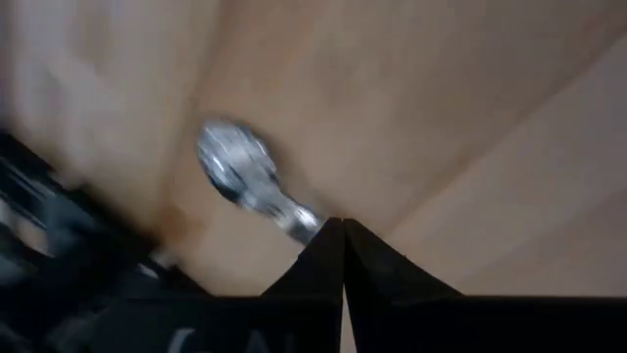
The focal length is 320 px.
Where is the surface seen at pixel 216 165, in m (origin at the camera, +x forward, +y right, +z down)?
(0.193, -0.061, -0.009)

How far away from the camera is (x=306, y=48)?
0.484 feet

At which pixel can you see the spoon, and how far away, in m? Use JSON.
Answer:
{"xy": [235, 168], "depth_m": 0.191}

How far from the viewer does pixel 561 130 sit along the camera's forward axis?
0.125 m

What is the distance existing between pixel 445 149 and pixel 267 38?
0.324ft

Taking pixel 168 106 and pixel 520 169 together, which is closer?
pixel 520 169

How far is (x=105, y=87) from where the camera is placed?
0.207 meters

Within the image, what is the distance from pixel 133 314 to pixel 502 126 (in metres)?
0.144

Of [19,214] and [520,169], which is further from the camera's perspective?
[19,214]

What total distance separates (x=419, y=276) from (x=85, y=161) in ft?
0.927

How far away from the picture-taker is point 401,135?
15.1cm

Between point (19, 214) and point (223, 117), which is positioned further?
point (19, 214)

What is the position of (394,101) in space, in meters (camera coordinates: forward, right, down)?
(0.144, 0.036, -0.036)

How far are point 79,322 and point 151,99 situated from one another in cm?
19.1

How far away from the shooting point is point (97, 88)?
210mm

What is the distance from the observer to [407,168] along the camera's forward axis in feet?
0.515

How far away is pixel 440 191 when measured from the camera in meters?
0.157

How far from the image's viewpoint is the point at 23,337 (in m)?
0.218
